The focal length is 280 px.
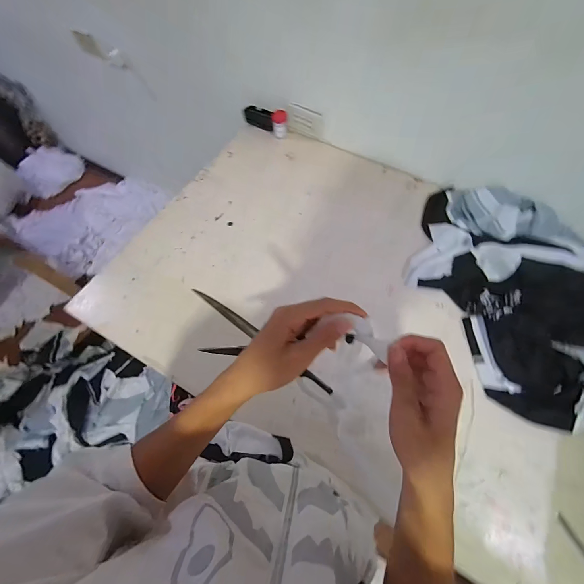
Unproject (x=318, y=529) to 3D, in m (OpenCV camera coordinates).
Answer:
(0.027, 0.241, 0.285)

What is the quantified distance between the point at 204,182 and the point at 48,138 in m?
1.99

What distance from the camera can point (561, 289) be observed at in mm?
585

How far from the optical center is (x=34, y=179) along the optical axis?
2.03 meters

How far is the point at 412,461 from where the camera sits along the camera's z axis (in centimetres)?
23.3

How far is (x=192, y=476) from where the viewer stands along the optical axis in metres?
0.37

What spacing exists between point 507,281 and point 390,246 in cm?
26.8

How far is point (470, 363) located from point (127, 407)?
4.452 feet

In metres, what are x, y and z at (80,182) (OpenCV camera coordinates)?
(-1.566, -0.812, 2.084)

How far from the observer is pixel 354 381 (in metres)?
0.55

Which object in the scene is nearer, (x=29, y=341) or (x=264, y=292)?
(x=264, y=292)

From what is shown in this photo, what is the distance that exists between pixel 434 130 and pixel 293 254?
0.72 metres

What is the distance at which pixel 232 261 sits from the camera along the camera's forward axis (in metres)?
0.70

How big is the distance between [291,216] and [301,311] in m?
0.54

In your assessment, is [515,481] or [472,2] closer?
[515,481]

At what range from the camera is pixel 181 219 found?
2.469 ft

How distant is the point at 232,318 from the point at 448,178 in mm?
994

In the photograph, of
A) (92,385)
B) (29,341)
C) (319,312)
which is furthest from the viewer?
(29,341)

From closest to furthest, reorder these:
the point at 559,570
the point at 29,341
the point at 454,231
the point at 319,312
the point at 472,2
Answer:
1. the point at 319,312
2. the point at 559,570
3. the point at 454,231
4. the point at 472,2
5. the point at 29,341

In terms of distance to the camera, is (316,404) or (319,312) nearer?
(319,312)

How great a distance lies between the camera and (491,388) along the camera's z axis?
0.57 m

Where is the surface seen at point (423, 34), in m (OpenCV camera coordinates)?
(0.411, -0.805, 0.878)

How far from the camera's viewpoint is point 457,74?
0.89m
